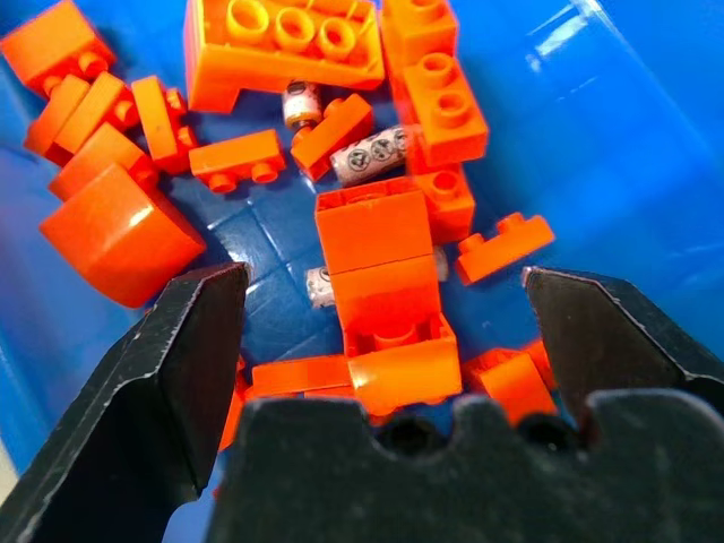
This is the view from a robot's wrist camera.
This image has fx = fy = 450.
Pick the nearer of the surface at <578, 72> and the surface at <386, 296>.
the surface at <386, 296>
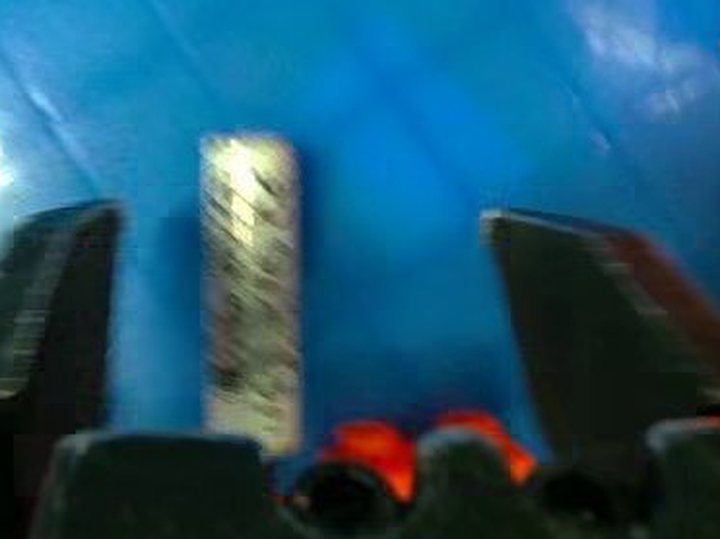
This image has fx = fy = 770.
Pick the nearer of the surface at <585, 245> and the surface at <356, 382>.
the surface at <585, 245>
